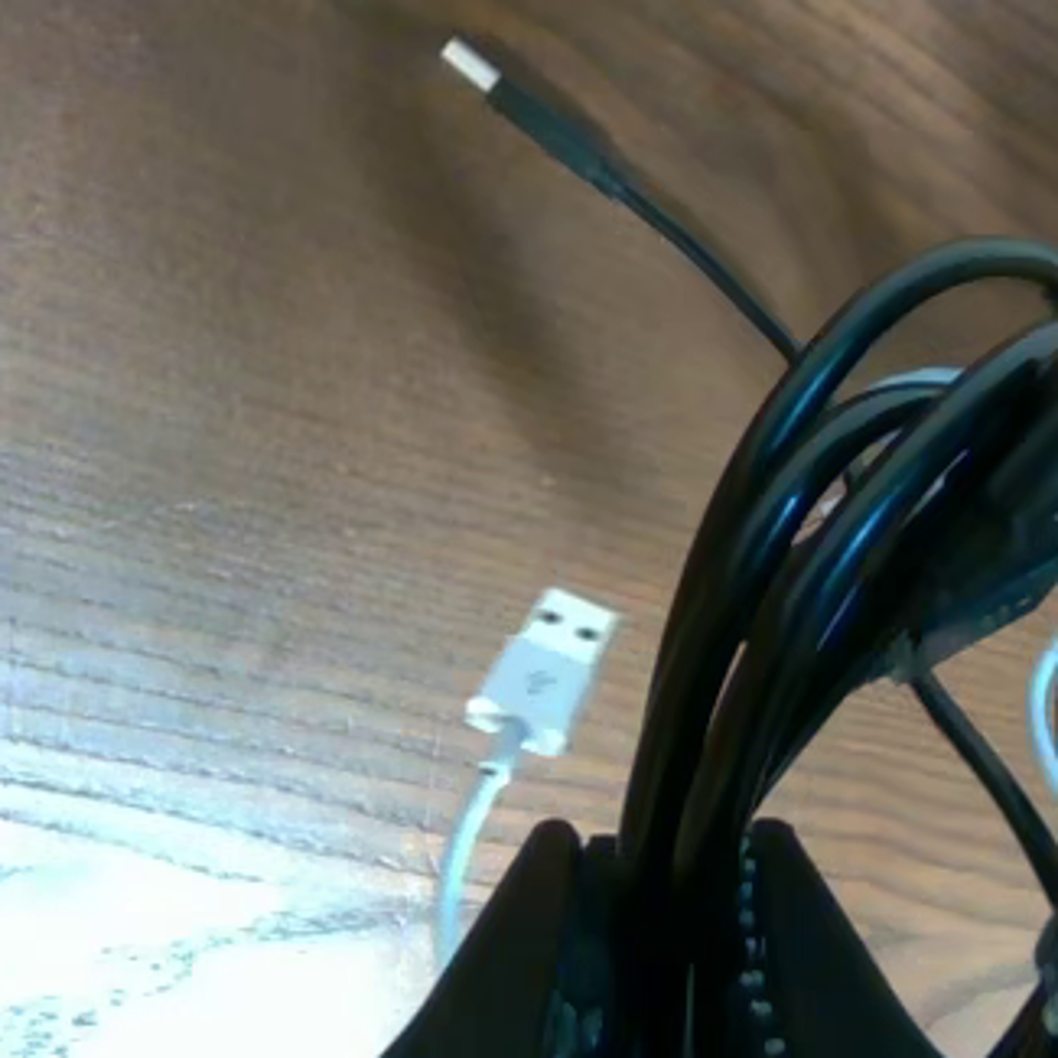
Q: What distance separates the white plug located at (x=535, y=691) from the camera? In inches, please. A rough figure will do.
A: Around 10 in.
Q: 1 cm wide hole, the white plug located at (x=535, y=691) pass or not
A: No.
